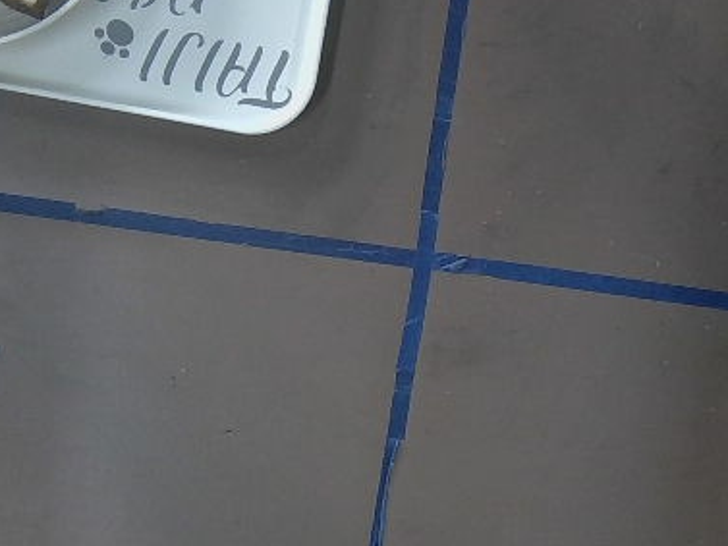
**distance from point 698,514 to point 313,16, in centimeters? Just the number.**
34.8

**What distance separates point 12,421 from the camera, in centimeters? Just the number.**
49.0

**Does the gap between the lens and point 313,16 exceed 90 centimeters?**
No.

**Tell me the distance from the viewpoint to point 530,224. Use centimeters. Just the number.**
49.0

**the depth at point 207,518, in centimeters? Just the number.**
50.0

